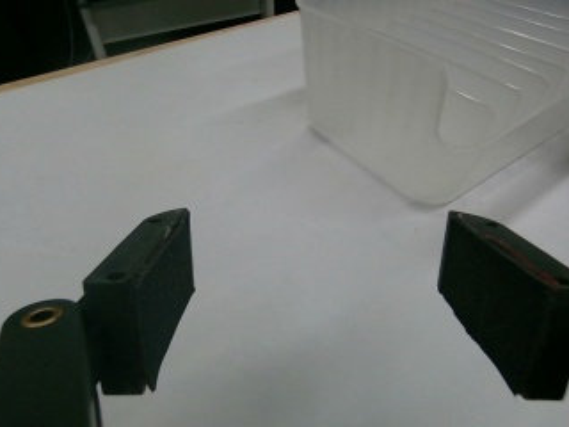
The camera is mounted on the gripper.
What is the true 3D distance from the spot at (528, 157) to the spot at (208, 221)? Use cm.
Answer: 22.9 cm
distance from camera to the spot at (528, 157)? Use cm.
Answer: 27.6 cm
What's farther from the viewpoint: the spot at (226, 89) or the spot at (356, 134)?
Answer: The spot at (226, 89)
